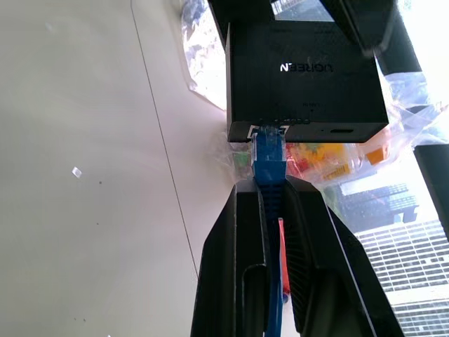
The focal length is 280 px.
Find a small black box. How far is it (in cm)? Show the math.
Location: (298, 76)
Edge pixels: (227, 81), (379, 81)
Size in pixels = 379 - 227 = 152 px
Physical size ~ 5.3 cm
Distance = focal length * physical size / size in pixels = 280 * 5.3 / 152 = 9.8 cm
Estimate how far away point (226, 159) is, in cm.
39.7
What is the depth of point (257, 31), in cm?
10.2
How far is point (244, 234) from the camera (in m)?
0.066
